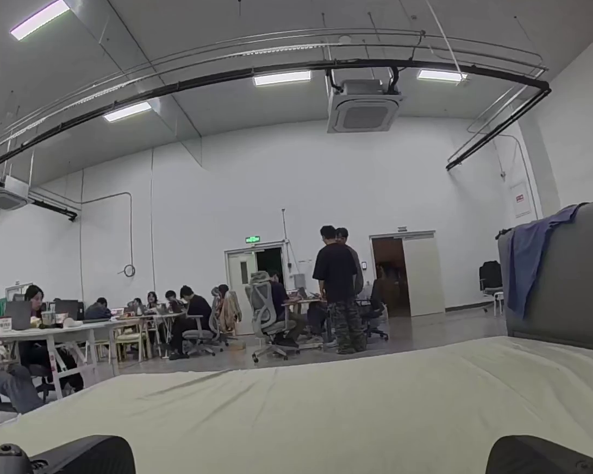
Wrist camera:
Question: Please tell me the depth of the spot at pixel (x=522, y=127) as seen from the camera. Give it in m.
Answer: I'd say 6.409 m.

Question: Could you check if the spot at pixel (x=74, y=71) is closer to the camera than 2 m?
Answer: No

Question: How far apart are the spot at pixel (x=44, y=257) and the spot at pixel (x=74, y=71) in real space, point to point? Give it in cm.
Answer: It comes to 616.3 cm.

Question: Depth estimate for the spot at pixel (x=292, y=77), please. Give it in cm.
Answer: Depth: 603.7 cm.

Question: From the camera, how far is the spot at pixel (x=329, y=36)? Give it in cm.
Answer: Approximately 486.0 cm.

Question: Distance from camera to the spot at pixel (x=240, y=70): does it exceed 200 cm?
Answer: Yes

